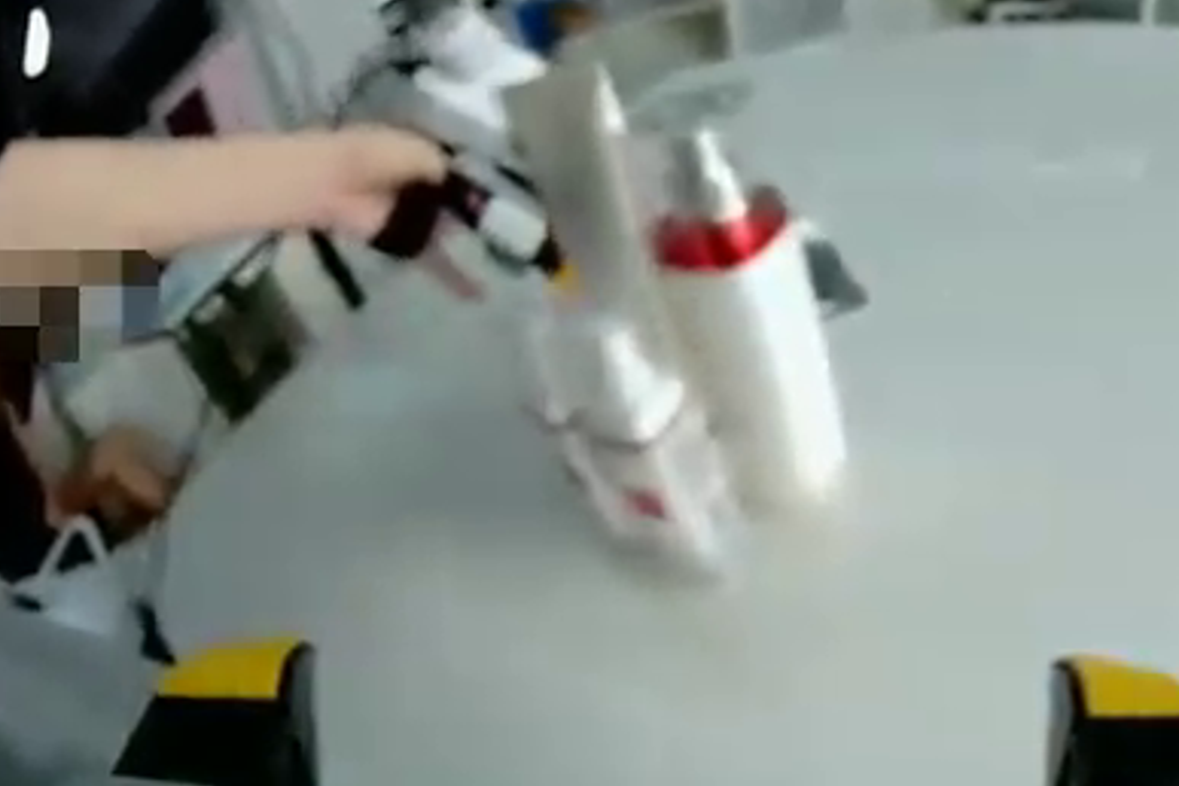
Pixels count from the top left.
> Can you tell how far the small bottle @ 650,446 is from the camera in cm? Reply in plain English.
I'd estimate 20.4 cm.
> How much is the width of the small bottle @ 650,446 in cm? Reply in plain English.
Roughly 4.3 cm.
